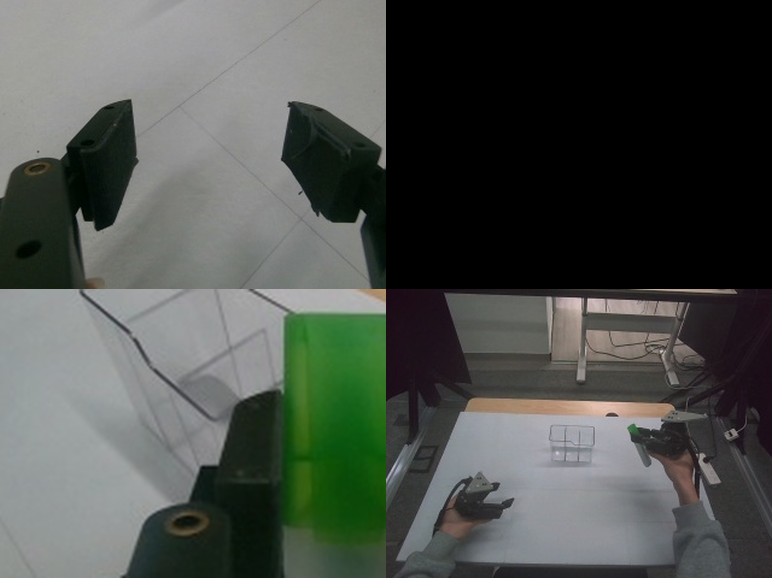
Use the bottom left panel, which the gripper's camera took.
From point <132, 519> to the green cap seen at <347, 417> it is 9.5in.
Looking through the camera, the green cap seen at <347, 417> is about 3.4in away.
The camera sees point <53, 414> at a depth of 15.9in.
From the viewpoint of this photo, point <364, 514> is 3.4in away.
For point <53, 289> versus point <330, 546>, the deeper object is point <53, 289>.
Between point <330, 546> and point <18, 342>, the distance is 17.0in.
Looking through the camera, point <132, 519> is about 12.4in away.
